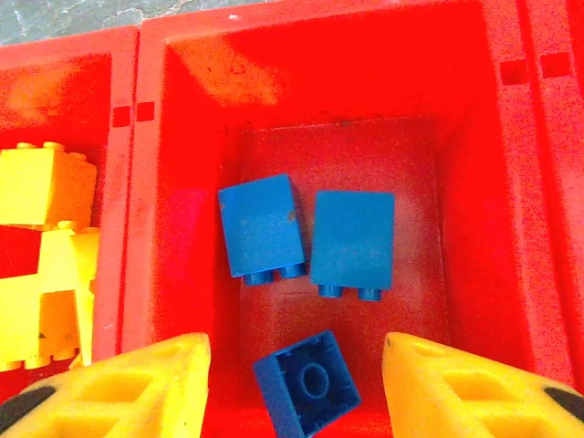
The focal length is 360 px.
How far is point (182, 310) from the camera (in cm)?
12.1
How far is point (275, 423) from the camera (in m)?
0.133
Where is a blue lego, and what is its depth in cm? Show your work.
Position in the image: (308, 391)
Edges: (266, 405), (348, 371)
Size in pixels = √((348 − 266)² + (405 − 371)²) = 89 px
Physical size ≈ 3.4 cm
Depth = focal length × physical size / size in pixels = 360 × 3.4 / 89 = 13.8 cm
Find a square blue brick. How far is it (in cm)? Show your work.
Position in the image: (258, 212)
Edges: (253, 180), (271, 280)
Size in pixels = √((271 − 253)² + (280 − 180)²) = 102 px
Physical size ≈ 4.3 cm
Depth = focal length × physical size / size in pixels = 360 × 4.3 / 102 = 15.2 cm
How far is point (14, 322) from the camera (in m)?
0.163
